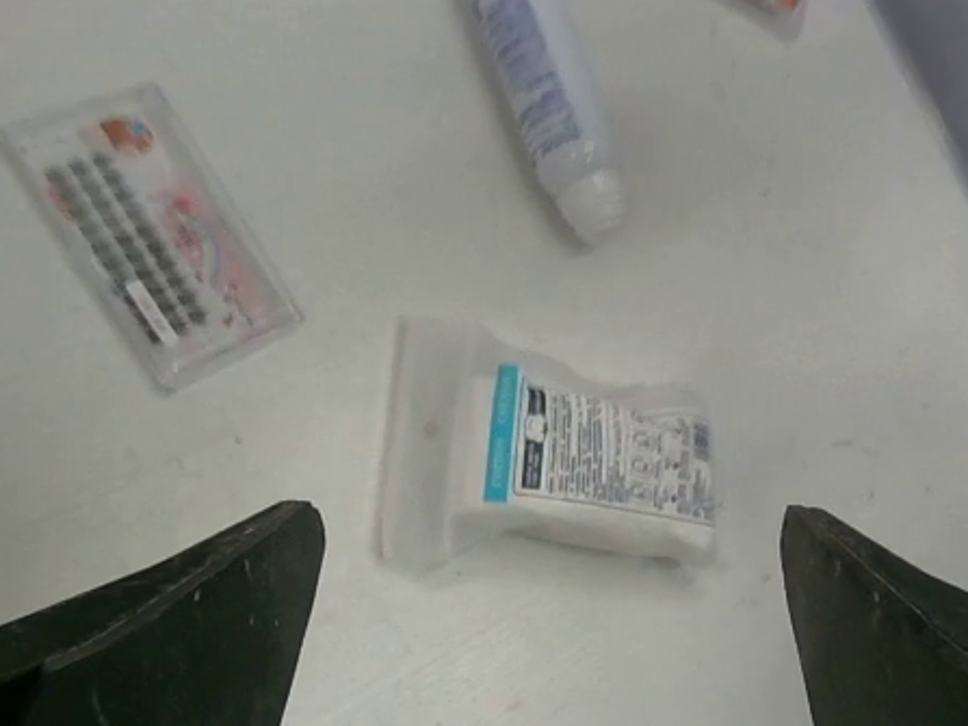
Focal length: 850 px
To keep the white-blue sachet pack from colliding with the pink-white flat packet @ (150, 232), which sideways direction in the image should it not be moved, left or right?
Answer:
left
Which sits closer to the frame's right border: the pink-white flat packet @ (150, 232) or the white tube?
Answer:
the white tube
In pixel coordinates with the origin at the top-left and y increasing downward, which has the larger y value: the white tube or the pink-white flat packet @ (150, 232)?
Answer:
the pink-white flat packet
